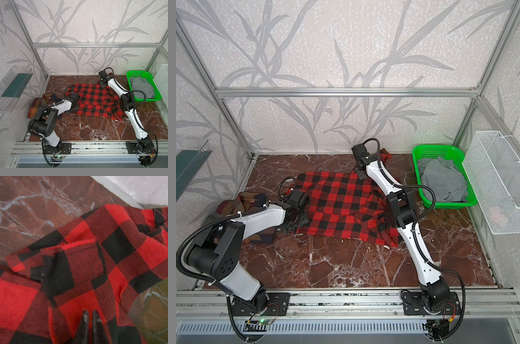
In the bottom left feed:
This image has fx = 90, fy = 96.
Prompt: The sleeve at column 140, row 245 and the spot at column 156, row 197: which of them is farther from the lens?
Response: Of the sleeve at column 140, row 245 and the spot at column 156, row 197, the one sitting further away is the spot at column 156, row 197.

Prompt: Tell me the distance between the camera and the spot at column 160, row 183.
Response: The camera is separated from the spot at column 160, row 183 by 5.8 in.

Prompt: Given the spot at column 2, row 218 and the spot at column 122, row 265, return the one farther from the camera.
Response: Between the spot at column 2, row 218 and the spot at column 122, row 265, the more distant from the lens is the spot at column 122, row 265.

Prompt: i need the depth for the spot at column 13, row 235
Response: From where the picture was taken, the spot at column 13, row 235 is about 4.3 in away.

Prompt: Is the spot at column 114, row 249 more than 3.4 in from where the picture was taken? Yes or no?
Response: Yes

Prompt: Give the 3D distance separating the sleeve at column 140, row 245 and the spot at column 13, row 235.
Response: The segment joining the sleeve at column 140, row 245 and the spot at column 13, row 235 has a length of 5.9 in.

Prompt: Say the depth of the spot at column 124, row 248.
Response: Looking through the camera, the spot at column 124, row 248 is about 5.1 in away.

Prompt: Compute the norm of the vector from the spot at column 160, row 183 to the spot at column 114, row 249.
Response: The 3D distance between the spot at column 160, row 183 and the spot at column 114, row 249 comes to 5.1 in.

